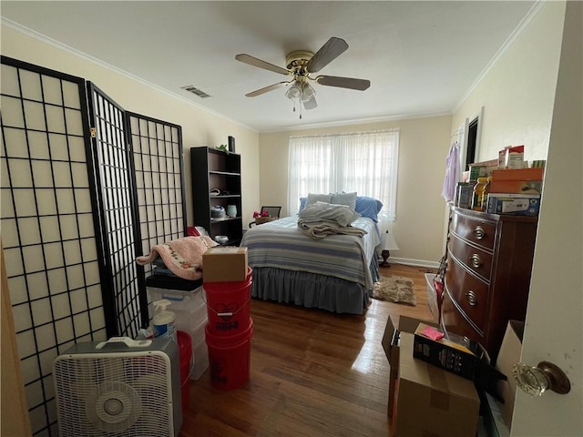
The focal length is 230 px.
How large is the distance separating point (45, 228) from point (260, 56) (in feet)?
6.46

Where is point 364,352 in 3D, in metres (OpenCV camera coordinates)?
(0.57, 1.04, 1.81)

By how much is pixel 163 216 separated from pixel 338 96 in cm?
247

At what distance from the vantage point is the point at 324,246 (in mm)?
2338

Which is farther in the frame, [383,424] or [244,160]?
[244,160]

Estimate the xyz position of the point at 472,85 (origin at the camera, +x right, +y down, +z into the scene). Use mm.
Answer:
(1956, -1444, 2535)

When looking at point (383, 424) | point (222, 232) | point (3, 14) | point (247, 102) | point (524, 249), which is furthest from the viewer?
point (222, 232)

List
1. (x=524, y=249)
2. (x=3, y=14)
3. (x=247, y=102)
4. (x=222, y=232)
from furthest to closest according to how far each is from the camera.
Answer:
(x=222, y=232), (x=247, y=102), (x=3, y=14), (x=524, y=249)

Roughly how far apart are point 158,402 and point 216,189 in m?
2.82

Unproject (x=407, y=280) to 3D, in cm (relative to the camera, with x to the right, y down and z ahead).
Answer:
(160, 86, 323)

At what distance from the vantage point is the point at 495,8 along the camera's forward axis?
145cm

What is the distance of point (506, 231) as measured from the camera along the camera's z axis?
3.40ft

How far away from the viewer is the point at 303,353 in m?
1.80

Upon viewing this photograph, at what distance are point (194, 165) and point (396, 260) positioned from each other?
3.54 meters

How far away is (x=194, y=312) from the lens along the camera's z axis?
61.1 inches

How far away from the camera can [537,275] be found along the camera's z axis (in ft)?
1.61

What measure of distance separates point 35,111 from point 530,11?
2.82 m

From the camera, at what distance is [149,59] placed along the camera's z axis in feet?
6.85

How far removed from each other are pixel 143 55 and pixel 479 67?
3.03 m

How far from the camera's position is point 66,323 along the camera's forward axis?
1220 mm

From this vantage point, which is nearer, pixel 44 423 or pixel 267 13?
pixel 44 423

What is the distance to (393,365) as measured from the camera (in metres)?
1.22

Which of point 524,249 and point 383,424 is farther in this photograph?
point 383,424
